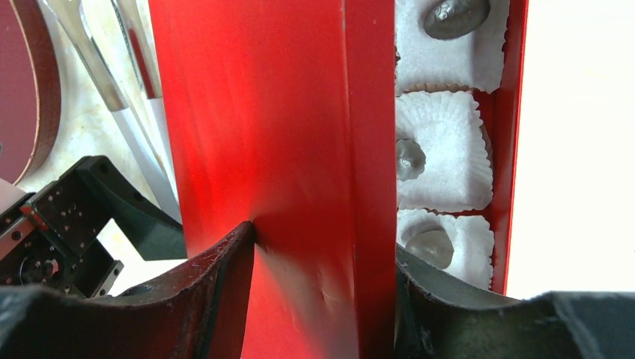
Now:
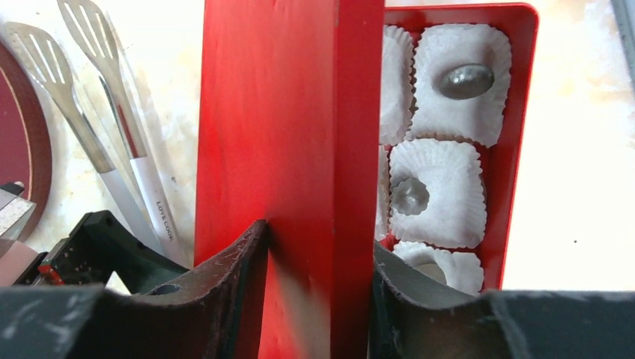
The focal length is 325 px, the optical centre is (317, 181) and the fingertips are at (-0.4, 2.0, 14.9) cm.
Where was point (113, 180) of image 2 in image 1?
[124, 119]
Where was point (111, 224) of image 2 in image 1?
[106, 171]
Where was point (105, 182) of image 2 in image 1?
[116, 121]
